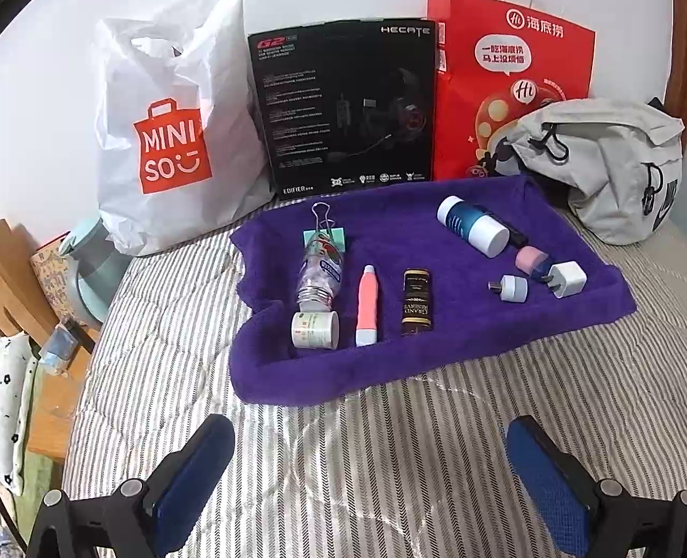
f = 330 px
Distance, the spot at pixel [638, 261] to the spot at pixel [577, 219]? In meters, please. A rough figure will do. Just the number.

0.11

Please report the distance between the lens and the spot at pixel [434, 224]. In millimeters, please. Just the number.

358

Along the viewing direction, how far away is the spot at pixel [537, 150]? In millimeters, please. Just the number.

317

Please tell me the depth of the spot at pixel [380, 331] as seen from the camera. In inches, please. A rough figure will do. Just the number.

10

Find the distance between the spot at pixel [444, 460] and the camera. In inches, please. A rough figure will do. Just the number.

7

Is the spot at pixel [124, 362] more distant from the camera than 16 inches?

No.

